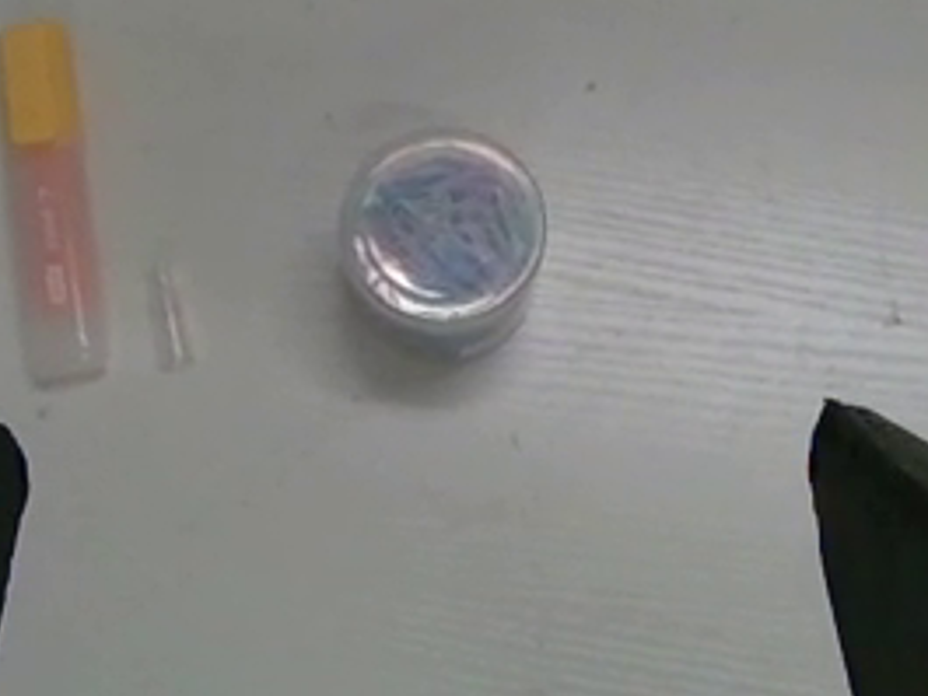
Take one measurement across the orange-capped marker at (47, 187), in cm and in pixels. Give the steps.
Physical size ~ 11.8 cm
Edges: (31, 22), (68, 384)
Size in the image = sqrt((68 - 31)**2 + (384 - 22)**2) = 364 px
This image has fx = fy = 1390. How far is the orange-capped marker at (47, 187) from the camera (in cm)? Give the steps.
Distance = focal length * physical size / size in the image = 1390 * 11.8 / 364 = 45.1 cm
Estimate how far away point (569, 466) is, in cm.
42.7
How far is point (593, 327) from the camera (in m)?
0.44
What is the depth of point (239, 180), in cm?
44.9
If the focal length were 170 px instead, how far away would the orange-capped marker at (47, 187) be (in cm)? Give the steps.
Distance = focal length * physical size / size in the image = 170 * 11.8 / 364 = 5.5 cm
